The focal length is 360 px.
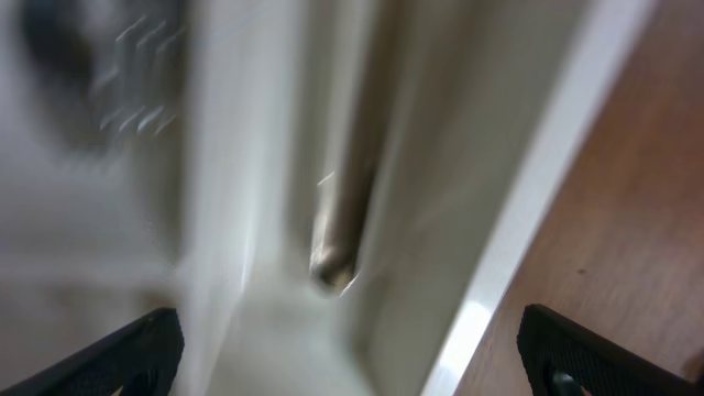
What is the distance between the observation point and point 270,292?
174 millimetres

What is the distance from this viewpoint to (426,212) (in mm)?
168

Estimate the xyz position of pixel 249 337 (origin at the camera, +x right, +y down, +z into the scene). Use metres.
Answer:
(-0.053, 0.071, 0.183)

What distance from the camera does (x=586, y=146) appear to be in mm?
168

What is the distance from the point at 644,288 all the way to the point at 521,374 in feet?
0.301

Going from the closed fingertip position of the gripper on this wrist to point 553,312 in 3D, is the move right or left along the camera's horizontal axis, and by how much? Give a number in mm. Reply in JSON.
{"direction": "right", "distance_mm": 49}

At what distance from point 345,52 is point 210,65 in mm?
49

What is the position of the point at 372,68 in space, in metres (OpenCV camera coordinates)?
(0.007, -0.050, 0.138)

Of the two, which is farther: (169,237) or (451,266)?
(451,266)

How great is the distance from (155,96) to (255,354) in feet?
0.445

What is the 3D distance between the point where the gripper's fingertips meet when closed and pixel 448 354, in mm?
80

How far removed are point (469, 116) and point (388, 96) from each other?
36 millimetres

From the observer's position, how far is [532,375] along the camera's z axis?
0.089 m

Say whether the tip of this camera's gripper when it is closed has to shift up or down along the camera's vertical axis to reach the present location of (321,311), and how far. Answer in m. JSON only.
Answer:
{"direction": "down", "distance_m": 0.024}

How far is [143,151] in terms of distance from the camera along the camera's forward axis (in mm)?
137

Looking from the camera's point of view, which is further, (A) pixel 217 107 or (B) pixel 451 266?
(B) pixel 451 266

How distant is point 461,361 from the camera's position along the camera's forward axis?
164 mm

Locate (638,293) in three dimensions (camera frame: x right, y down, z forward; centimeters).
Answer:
(17.5, 5.8, 21.6)

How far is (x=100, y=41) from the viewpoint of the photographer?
4.69 inches

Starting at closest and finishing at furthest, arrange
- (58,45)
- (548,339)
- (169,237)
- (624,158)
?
(548,339) → (58,45) → (169,237) → (624,158)

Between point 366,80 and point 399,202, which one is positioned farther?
point 399,202

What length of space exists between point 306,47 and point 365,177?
0.058 m

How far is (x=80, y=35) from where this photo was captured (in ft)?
0.387

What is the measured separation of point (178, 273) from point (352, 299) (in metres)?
0.084

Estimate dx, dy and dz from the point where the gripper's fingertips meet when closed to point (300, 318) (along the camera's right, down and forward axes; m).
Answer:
(-0.026, 0.028, 0.088)

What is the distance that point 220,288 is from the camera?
0.547ft

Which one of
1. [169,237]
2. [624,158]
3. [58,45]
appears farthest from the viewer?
[624,158]
